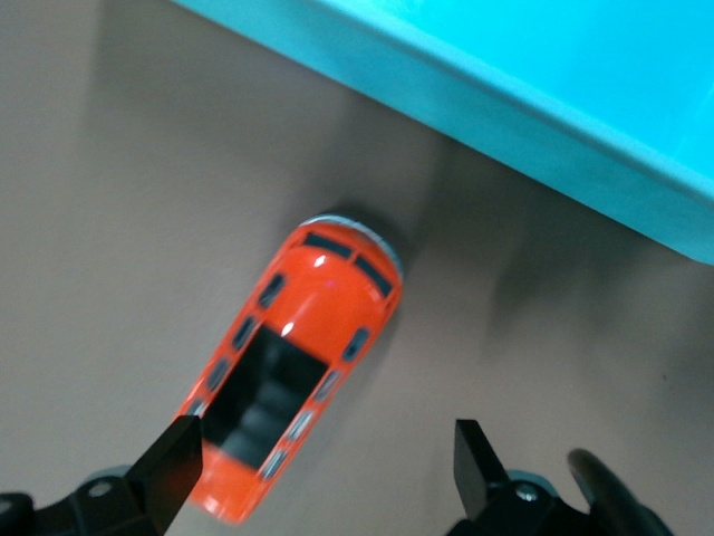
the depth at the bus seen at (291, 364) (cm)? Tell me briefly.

The bus seen at (291, 364) sits 14.9 centimeters from the camera.

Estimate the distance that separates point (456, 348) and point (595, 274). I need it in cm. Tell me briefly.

The direct distance between point (456, 348) and point (595, 274) works out to 7.0 centimeters.

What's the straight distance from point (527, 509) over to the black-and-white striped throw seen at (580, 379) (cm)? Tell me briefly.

I can't see the black-and-white striped throw here.

